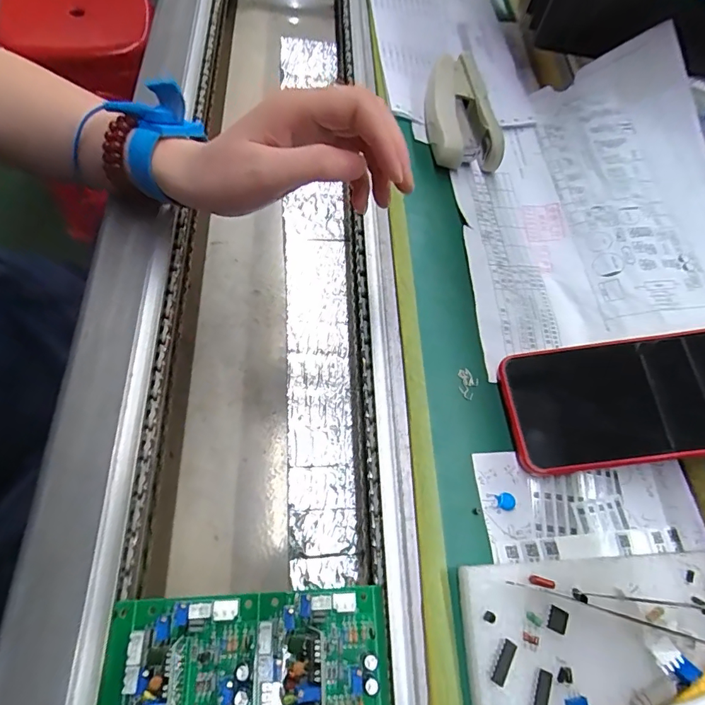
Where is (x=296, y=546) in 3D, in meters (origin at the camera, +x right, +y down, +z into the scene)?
(-0.041, 0.144, 0.337)

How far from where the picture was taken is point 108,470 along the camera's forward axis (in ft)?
0.793

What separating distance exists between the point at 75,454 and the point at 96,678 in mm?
106

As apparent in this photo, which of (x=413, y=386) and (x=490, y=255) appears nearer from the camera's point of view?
(x=413, y=386)

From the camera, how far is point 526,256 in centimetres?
34.5

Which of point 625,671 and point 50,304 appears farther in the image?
point 50,304

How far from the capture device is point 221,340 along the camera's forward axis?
407 millimetres

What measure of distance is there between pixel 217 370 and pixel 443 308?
20.3 cm

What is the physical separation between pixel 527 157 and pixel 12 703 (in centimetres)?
48.0

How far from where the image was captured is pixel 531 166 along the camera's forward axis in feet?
1.264

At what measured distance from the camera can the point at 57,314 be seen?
43.6 cm

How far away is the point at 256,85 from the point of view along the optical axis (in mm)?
560

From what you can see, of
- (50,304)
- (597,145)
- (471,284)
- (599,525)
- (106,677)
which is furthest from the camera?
(50,304)

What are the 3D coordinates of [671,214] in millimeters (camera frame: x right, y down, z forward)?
(234, -101, 332)

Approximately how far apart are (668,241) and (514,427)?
0.187 meters

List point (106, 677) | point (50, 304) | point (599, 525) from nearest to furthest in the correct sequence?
point (106, 677)
point (599, 525)
point (50, 304)

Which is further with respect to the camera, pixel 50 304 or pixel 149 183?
pixel 50 304

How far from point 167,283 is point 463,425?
0.218 metres

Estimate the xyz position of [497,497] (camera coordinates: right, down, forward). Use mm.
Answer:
(84, 85, 264)

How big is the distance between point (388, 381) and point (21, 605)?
8.62 inches

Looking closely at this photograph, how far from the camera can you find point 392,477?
265 mm

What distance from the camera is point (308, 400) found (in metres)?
0.389

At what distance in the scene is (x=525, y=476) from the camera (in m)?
0.273
